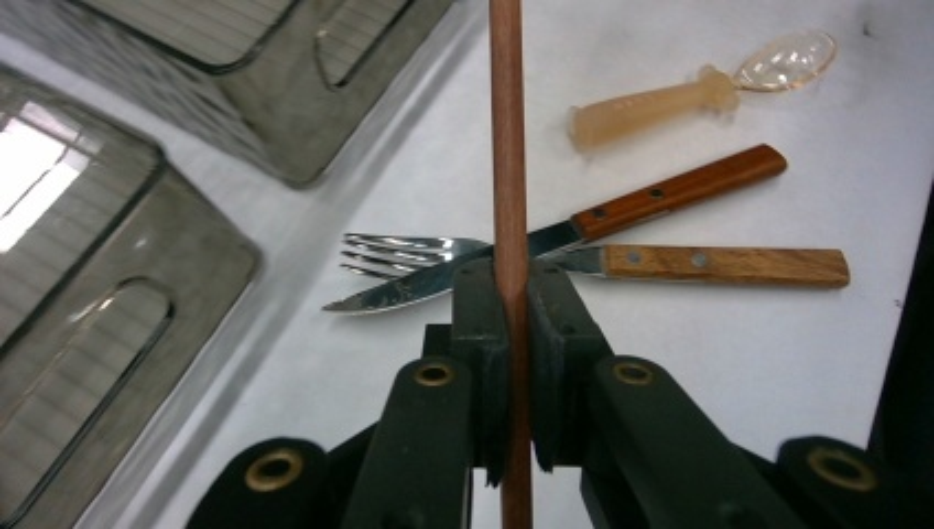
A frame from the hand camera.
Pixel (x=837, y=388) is 0.0 centimetres above the work surface.
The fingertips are 8.1 centimetres off the work surface.
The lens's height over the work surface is 19.0 centimetres.
